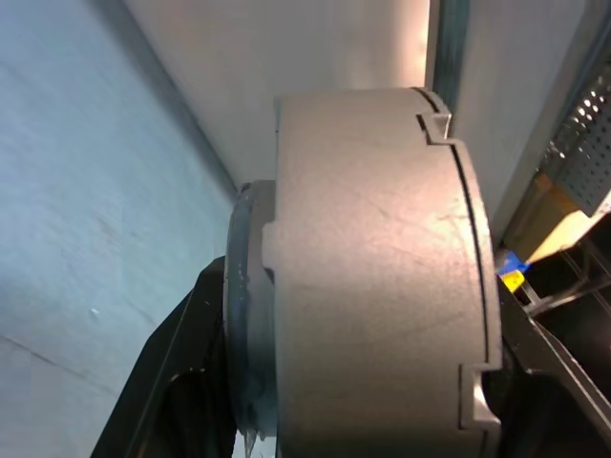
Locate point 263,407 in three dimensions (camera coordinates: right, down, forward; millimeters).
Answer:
(-8, 32, 68)

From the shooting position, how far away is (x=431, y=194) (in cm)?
6.3

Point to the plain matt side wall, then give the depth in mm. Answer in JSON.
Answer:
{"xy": [382, 267], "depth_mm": 58}

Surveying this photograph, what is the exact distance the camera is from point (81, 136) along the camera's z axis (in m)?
0.224

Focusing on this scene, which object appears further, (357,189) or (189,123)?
(189,123)

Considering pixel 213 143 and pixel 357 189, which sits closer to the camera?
pixel 357 189

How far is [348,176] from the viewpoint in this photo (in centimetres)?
6.4

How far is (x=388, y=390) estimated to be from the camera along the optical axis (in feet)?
0.186

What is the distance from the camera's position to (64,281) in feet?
0.532

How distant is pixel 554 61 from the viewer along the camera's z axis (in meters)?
0.492

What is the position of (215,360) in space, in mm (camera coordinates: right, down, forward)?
(-15, 22, 64)

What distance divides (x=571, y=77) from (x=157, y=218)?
1.796 feet

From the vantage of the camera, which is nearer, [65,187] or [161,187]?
[65,187]

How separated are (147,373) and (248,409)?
1.9 centimetres

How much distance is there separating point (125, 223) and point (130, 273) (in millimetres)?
36

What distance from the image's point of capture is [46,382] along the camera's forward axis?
5.24 inches

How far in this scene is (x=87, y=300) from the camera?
172 millimetres
